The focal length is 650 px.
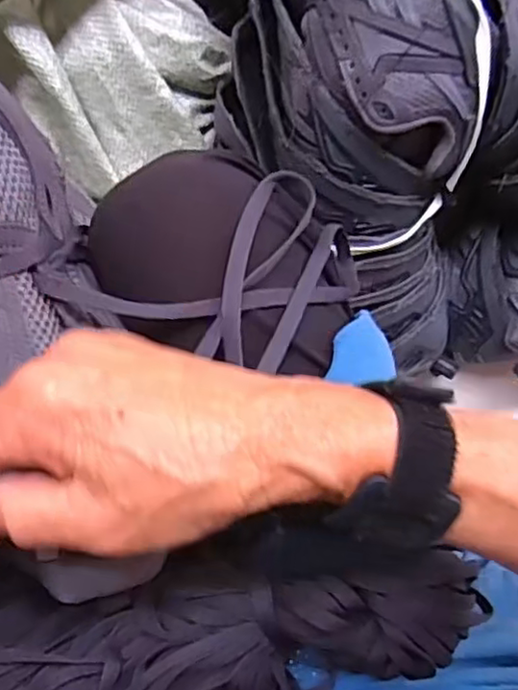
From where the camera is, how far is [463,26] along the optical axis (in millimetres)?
527

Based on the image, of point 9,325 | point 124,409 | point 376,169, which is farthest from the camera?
point 376,169

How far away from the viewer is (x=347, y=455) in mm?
190

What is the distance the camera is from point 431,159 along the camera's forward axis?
1.901 ft

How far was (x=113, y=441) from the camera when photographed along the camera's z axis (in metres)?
0.187

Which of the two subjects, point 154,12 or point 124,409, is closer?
point 124,409

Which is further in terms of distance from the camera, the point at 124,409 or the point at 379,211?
the point at 379,211

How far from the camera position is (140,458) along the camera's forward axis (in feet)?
0.609

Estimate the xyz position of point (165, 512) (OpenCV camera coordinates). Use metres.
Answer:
(-0.028, 0.052, 0.189)

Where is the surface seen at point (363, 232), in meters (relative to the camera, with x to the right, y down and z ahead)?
(0.092, -0.092, 0.610)

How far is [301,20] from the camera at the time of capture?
1.872 feet

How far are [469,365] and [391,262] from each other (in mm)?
189

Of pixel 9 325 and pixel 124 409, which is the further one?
pixel 9 325

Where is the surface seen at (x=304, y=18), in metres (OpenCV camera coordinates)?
(0.034, -0.246, 0.571)

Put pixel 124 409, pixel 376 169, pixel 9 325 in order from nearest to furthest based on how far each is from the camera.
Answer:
1. pixel 124 409
2. pixel 9 325
3. pixel 376 169

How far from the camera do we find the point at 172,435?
18.9 centimetres

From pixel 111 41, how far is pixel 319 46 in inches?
7.44

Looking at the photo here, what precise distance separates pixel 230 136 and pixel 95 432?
485mm

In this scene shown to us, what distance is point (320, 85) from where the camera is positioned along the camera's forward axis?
0.556 m

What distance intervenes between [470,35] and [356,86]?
0.279 feet

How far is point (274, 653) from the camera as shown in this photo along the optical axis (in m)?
0.303

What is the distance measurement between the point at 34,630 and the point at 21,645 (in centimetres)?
1.2

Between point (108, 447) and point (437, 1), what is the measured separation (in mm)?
461
